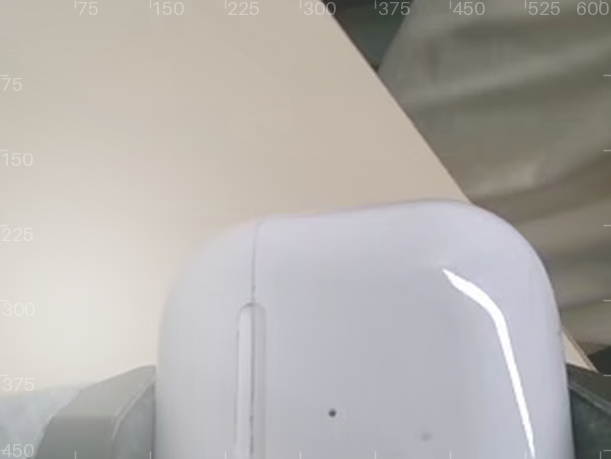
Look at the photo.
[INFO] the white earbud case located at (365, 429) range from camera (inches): 3.0
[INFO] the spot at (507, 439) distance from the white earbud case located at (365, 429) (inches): 0.5
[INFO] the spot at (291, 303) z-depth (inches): 3.4
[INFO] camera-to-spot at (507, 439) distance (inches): 3.0
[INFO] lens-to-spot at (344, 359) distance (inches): 3.2
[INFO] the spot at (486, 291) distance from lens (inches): 3.3
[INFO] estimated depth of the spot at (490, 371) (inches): 3.1
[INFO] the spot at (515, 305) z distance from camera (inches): 3.3
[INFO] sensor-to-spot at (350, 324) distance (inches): 3.3
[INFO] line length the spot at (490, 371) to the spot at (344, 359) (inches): 0.6
